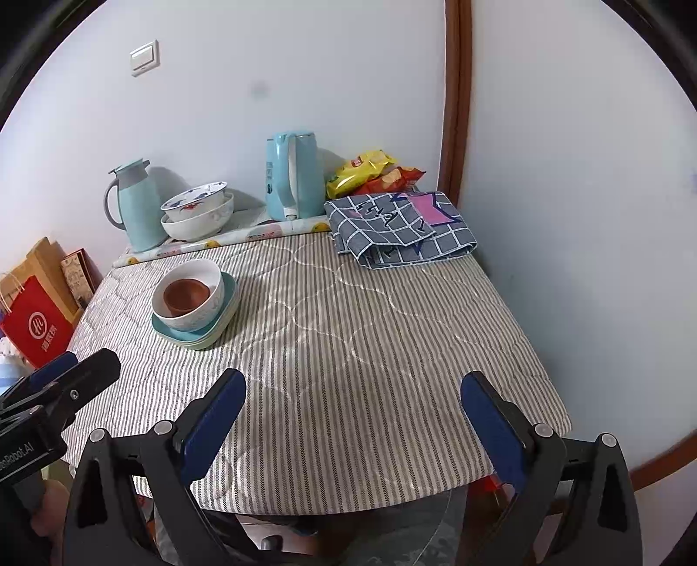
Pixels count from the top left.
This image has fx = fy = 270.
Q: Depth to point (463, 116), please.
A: Looks like 0.551 metres.
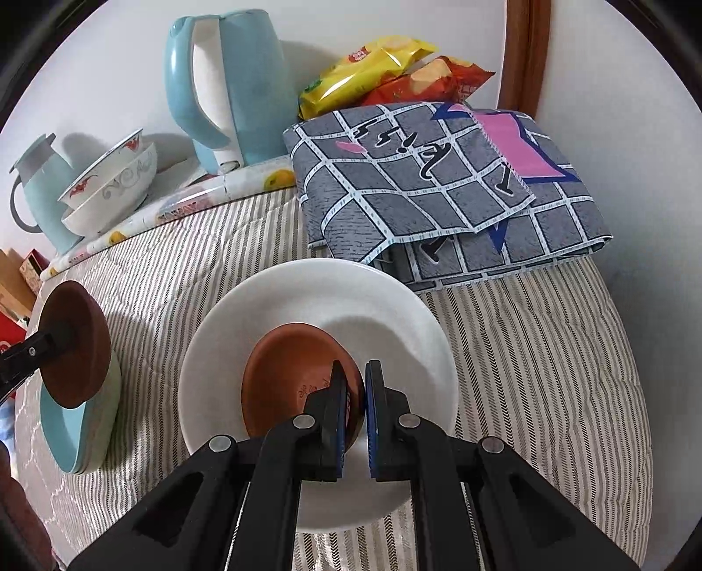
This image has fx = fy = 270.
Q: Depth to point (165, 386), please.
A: Looks like 0.162 metres.
